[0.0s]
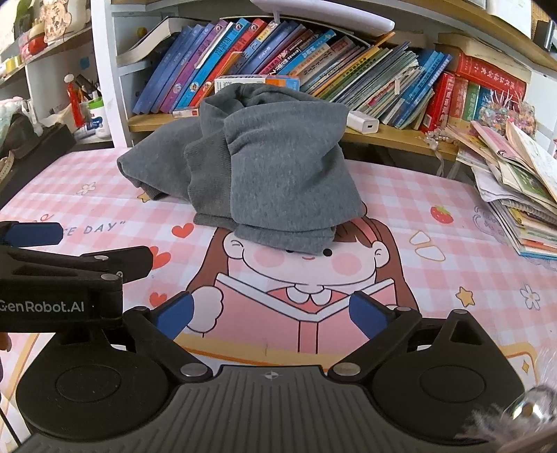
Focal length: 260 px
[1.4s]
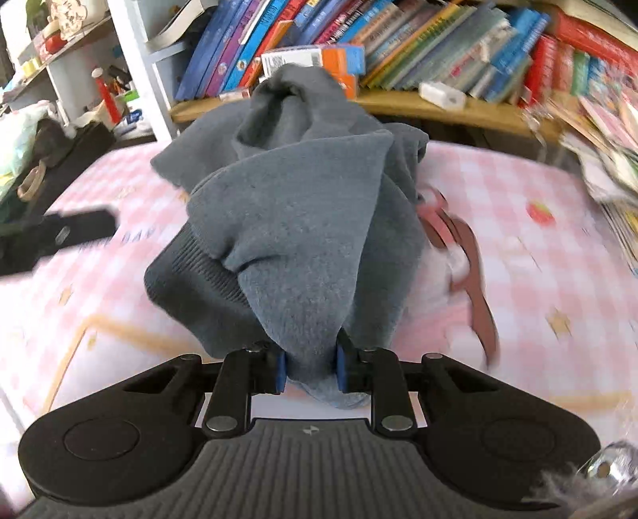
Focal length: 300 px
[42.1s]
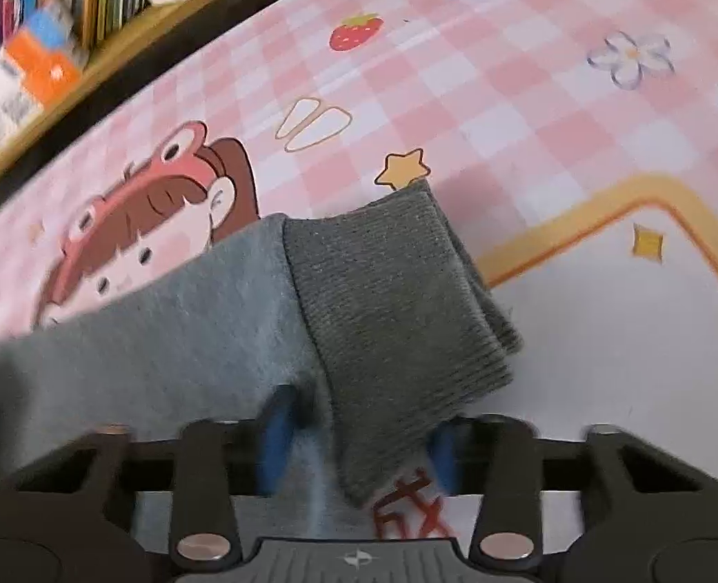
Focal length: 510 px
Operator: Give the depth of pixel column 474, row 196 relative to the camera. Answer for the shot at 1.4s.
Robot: Looks like 27.7 cm.
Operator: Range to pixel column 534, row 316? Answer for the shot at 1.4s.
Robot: Pixel column 534, row 316 sits about 17.9 cm away.
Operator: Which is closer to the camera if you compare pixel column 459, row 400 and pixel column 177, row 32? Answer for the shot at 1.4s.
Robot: Pixel column 459, row 400 is closest.
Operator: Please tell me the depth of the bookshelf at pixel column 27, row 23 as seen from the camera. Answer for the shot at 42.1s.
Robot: Looks like 34.9 cm.
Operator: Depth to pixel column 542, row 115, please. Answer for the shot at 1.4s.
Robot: Roughly 28.1 cm from the viewpoint.
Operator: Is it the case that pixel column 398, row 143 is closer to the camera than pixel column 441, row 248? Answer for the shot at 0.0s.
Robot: no
